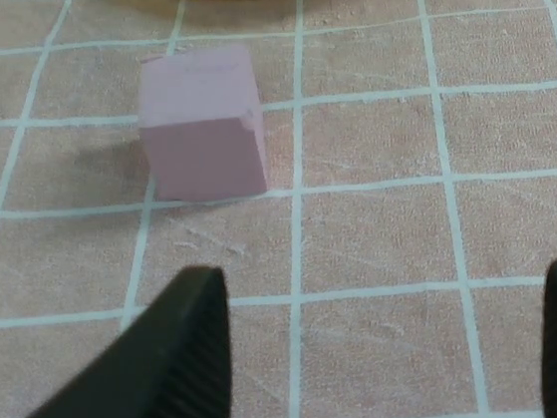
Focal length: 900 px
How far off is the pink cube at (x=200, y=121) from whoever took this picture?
0.269 metres

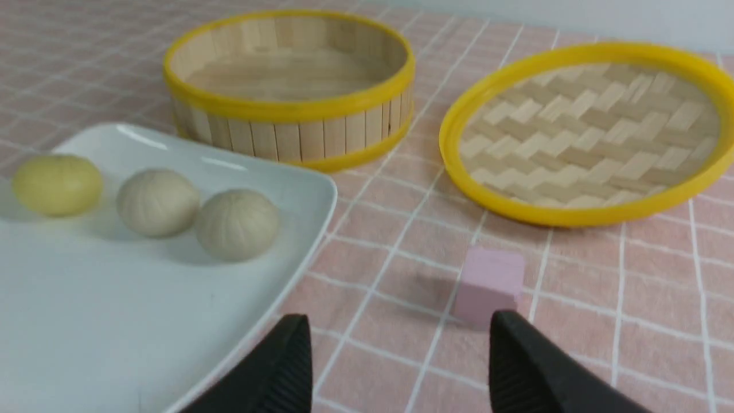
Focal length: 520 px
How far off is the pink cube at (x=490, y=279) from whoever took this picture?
0.295 metres

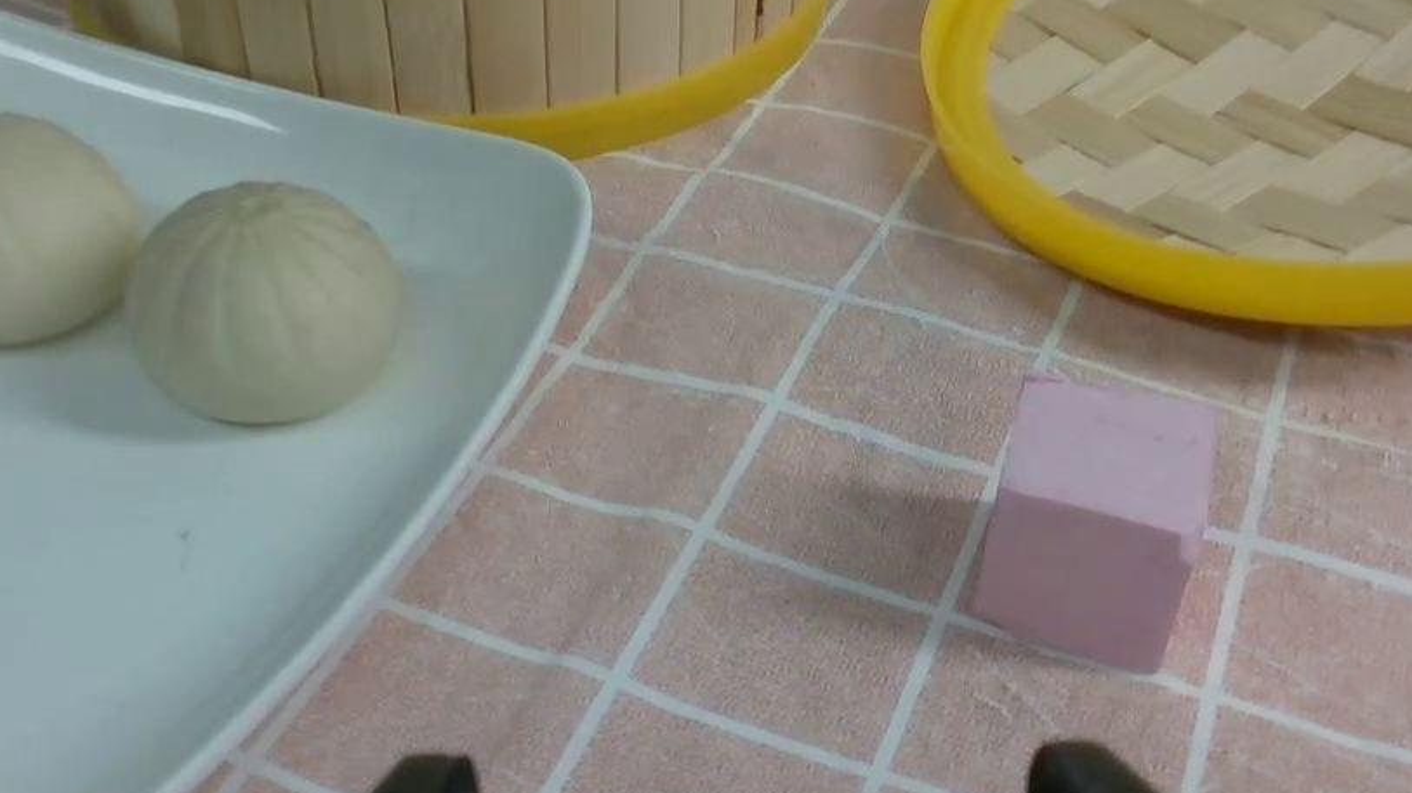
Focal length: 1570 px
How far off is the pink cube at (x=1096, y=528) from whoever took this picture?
0.267 metres

